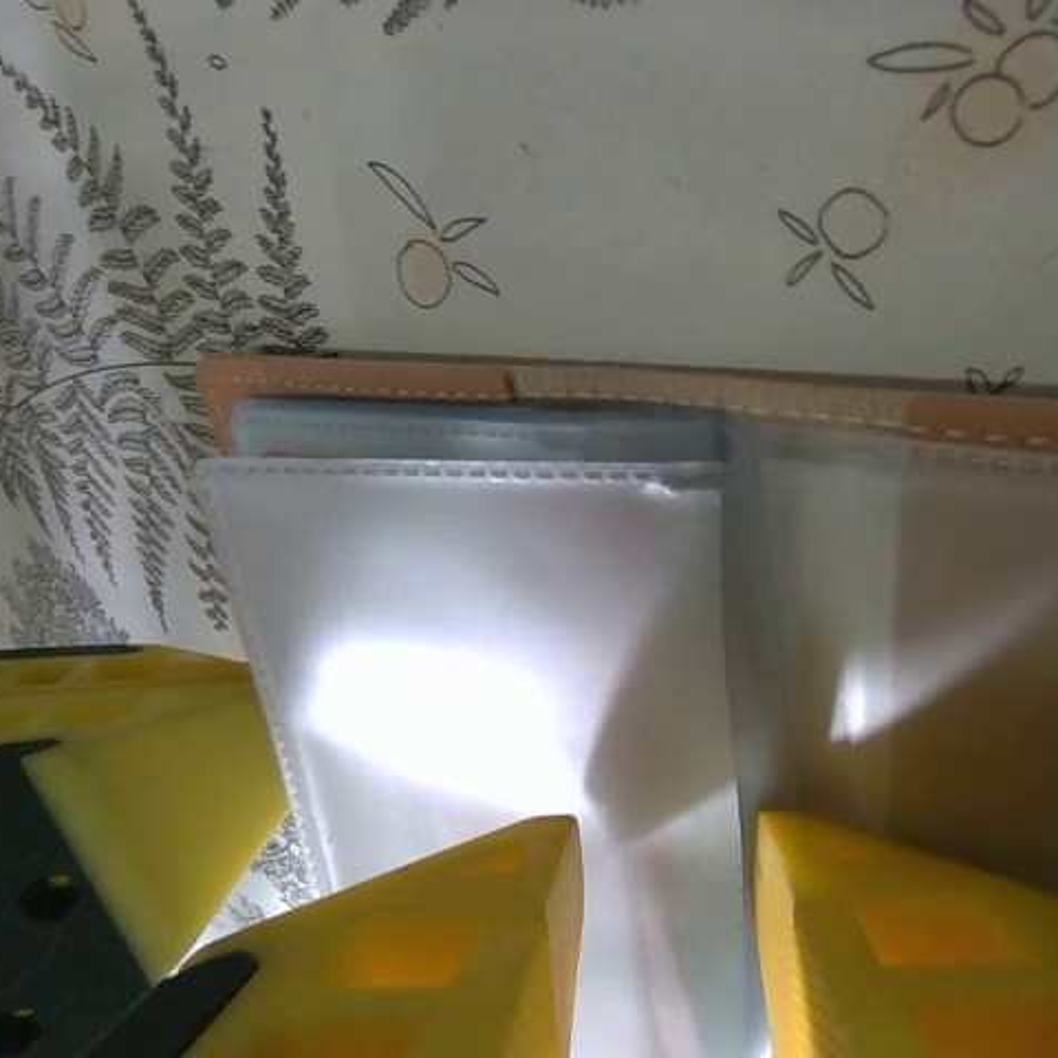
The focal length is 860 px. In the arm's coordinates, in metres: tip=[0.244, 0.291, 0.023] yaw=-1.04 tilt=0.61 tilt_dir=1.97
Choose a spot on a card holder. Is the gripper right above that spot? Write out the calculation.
Card holder: pixel (1052, 422)
Spot straight below the gripper: (699, 827)
Offset right in the picture ≈ 0.031 m
Offset up in the picture ≈ 0.050 m
Picture right, in the arm's axes = (cos(yaw), sin(yaw)) = (cos(-1.04), sin(-1.04)) = (0.506, -0.862)
Picture up, in the arm's axes = (-sin(yaw), cos(yaw)) = (0.862, 0.506)
Move = offset right * picture right + offset up * picture up = 0.031 * (0.506, -0.862) + 0.050 * (0.862, 0.506) = (0.059, -0.001) m
Goal = tip + move = (0.244, 0.291) + (0.059, -0.001) = (0.303, 0.290) m
Distance to move = sqrt(0.059^2 + (-0.001)^2) = 0.059 m
Lined up (within 0.02 m)? 0.059 >= 0.02, so no
